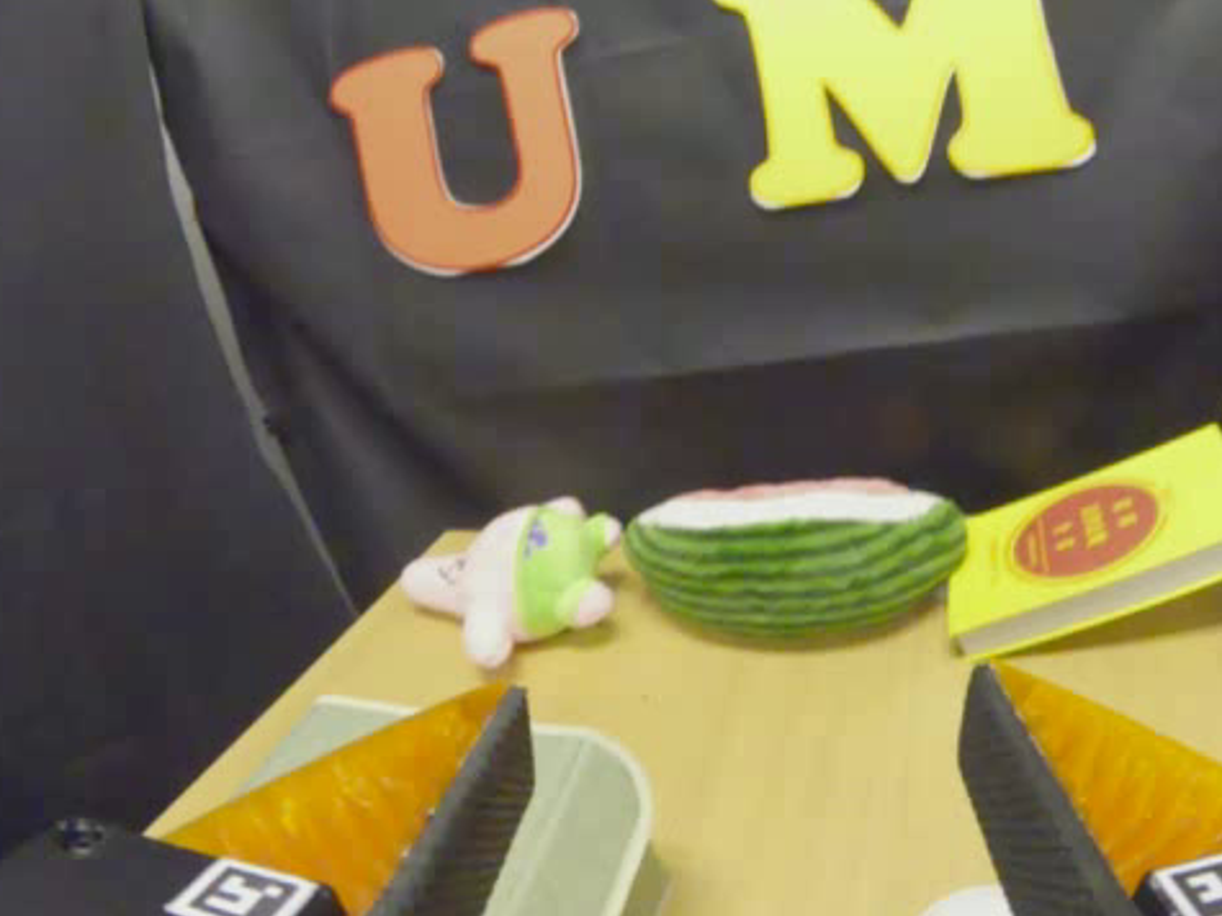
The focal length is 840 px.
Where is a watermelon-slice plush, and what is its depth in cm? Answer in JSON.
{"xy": [798, 559], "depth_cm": 66.0}
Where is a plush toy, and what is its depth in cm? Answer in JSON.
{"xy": [526, 593], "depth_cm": 73.7}
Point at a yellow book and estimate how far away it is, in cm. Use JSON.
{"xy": [1130, 533], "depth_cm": 62.0}
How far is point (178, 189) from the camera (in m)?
1.004
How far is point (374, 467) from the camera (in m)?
1.123
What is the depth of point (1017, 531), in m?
0.718
